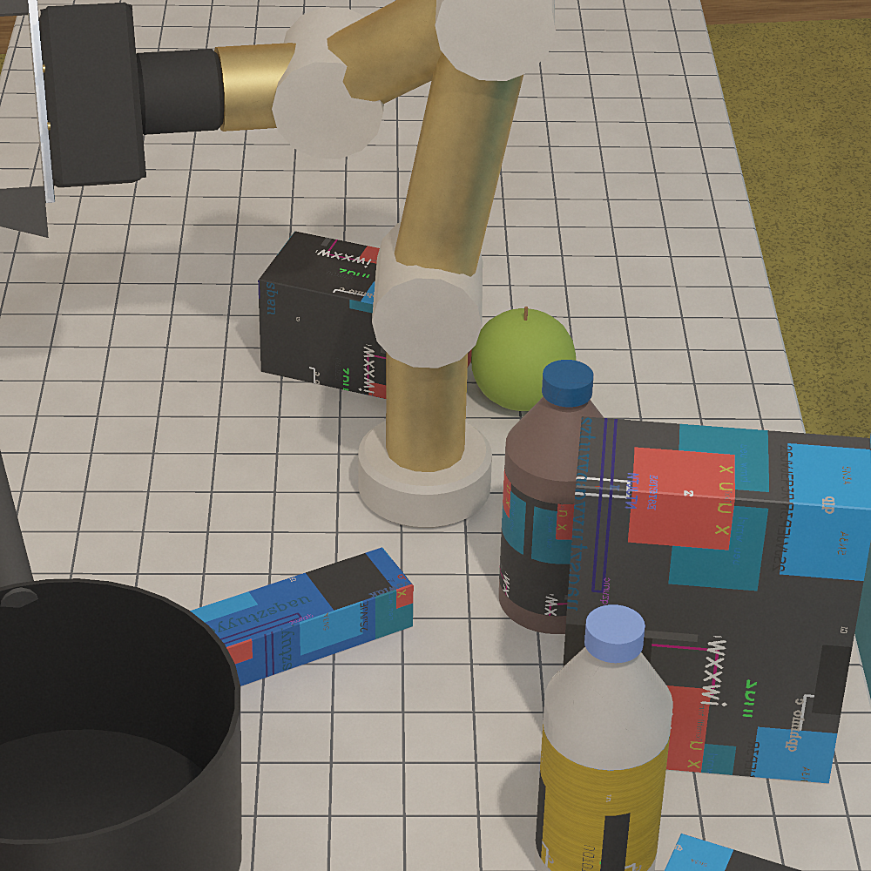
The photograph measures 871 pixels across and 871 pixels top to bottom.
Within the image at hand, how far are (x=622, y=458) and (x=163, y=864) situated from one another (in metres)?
0.32

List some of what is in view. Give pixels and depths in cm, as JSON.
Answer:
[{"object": "box", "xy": [729, 580], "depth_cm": 124.6}]

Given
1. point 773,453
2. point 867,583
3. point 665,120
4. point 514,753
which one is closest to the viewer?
point 773,453

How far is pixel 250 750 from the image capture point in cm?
134.3

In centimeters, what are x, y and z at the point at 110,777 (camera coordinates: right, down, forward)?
(-18.6, 19.6, 131.7)

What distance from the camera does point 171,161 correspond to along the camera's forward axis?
1.88m

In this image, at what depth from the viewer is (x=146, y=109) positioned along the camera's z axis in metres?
1.38

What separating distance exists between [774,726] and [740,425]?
346 mm

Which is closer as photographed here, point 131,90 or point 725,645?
point 725,645

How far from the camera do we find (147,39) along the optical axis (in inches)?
80.68

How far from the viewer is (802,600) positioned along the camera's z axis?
4.097ft

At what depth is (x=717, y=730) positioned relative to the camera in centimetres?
131.3

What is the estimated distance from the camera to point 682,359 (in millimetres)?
1668

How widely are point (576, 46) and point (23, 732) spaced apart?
37.63 inches

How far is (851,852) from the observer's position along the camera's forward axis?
1287 millimetres

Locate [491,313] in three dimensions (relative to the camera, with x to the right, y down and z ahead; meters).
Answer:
(0.042, -0.090, 1.711)

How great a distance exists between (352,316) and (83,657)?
373 millimetres

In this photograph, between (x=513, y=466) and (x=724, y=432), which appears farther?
(x=513, y=466)
